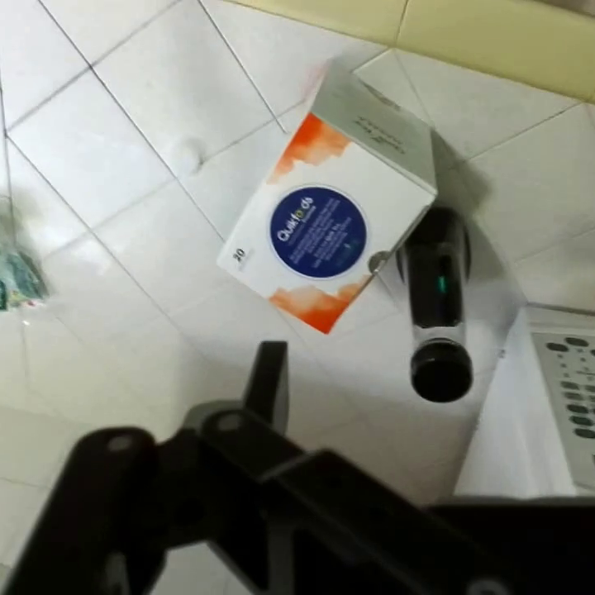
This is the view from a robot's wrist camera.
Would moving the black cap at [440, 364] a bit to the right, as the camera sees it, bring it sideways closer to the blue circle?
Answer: no
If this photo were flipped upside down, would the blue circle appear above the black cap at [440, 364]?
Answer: no
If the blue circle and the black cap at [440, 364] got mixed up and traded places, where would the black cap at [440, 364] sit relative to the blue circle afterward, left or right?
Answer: left
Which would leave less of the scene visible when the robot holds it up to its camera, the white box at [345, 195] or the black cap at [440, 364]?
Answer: the white box
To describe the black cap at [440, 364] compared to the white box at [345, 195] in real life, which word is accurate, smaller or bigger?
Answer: smaller
